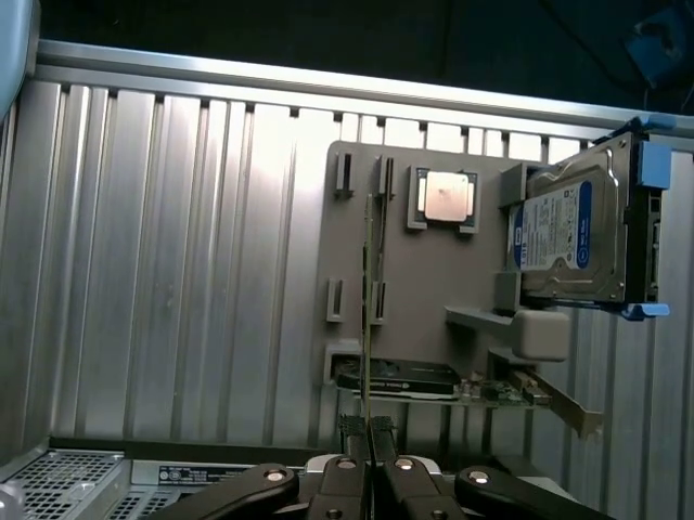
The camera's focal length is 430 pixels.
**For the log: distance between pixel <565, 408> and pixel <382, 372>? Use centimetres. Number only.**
12.7

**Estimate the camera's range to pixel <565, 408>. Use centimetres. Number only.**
28.8

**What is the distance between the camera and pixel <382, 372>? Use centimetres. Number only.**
31.6

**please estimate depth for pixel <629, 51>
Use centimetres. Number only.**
135.6

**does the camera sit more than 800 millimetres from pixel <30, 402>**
No

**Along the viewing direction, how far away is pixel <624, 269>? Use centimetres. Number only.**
24.3

